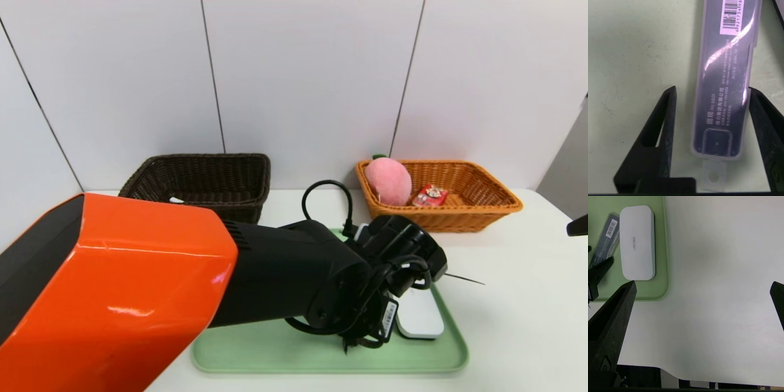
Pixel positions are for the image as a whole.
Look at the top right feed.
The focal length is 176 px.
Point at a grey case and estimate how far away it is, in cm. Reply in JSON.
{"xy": [724, 81], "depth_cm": 11.3}
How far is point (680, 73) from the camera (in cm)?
12.8
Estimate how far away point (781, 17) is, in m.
0.116
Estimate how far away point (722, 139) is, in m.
0.118
